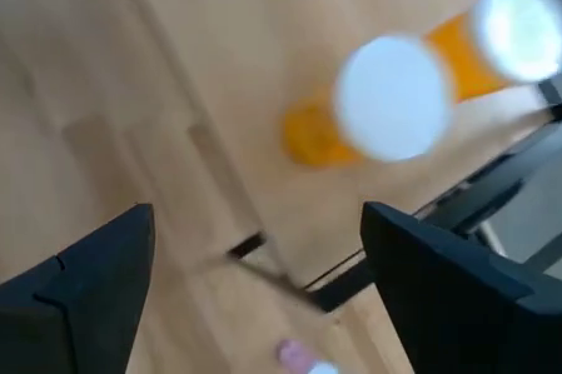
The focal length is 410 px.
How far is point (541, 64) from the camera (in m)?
0.166
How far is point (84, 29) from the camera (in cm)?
33.8
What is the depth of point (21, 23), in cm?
32.6
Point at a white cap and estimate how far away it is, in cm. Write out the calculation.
Pixel: (394, 100)
Edge pixels: (393, 35), (393, 160)
Size in pixels = 160 − 35 = 125 px
Real size ≈ 4.7 cm
Distance from the camera = focal length × real size / size in pixels = 410 × 4.7 / 125 = 15.4 cm
